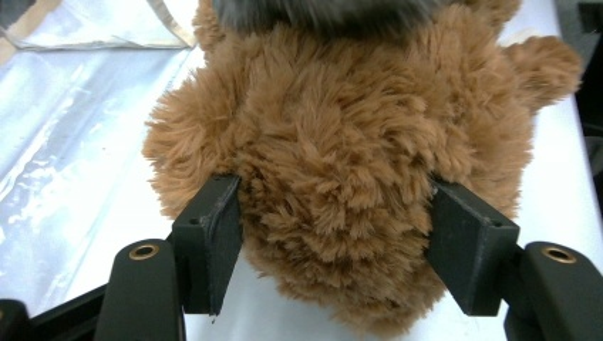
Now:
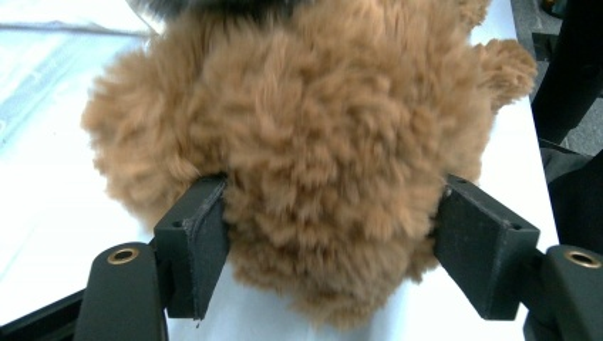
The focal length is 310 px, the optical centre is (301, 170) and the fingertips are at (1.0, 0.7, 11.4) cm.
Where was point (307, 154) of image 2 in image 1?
[351, 175]
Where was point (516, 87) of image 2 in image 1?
[558, 87]
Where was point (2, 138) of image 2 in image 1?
[60, 155]
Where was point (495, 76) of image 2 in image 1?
[533, 77]
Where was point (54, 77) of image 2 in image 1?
[101, 94]
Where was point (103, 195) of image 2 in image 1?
[157, 214]
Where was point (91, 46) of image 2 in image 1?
[130, 62]
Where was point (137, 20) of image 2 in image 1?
[169, 35]
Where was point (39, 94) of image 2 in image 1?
[89, 111]
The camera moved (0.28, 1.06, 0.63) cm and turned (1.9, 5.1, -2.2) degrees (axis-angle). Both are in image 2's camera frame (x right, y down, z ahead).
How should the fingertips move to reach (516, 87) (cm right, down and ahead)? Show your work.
Match in image 1: (558, 87)
Lens distortion: small
With the camera's turn undone = (558, 87) rotated by (-1.9, -5.1, 2.2) degrees = (515, 112)
Parallax in y = 112 - 87 = 25 px
Pixels from centre = 112 - 170 = -58 px
Depth = (focal length * move down - pixels from centre * move ahead) / parallax = (310 * 1.06 - (-58) * 0.63) / 25 = (328.6 - (-36.54)) / 25 = 365.14 / 25 = 14.6 cm
Right of the camera ≈ 10.3 cm
Down from the camera ≈ -4.0 cm
Offset = (right, down, depth) - fingertips = (10.3, -4.0, 14.6) - (1.0, 0.7, 11.4) = (9.3, -4.7, 3.2) cm
Between the fingers? no
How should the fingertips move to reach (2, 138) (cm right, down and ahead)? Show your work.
Match in image 1: (60, 155)
Lens distortion: small
With the camera's turn undone = (60, 155) rotated by (-1.9, -5.1, 2.2) degrees = (13, 154)
Parallax in y = 154 - 138 = 16 px
Pixels from centre = 154 - 170 = -16 px
Depth = (focal length * move down - pixels from centre * move ahead) / parallax = (310 * 1.06 - (-16) * 0.63) / 16 = (328.6 - (-10.08)) / 16 = 338.68 / 16 = 21.2 cm
Right of the camera ≈ -20.7 cm
Down from the camera ≈ -2.2 cm
Offset = (right, down, depth) - fingertips = (-20.7, -2.2, 21.2) - (1.0, 0.7, 11.4) = (-21.7, -2.9, 9.8) cm
Between the fingers? no
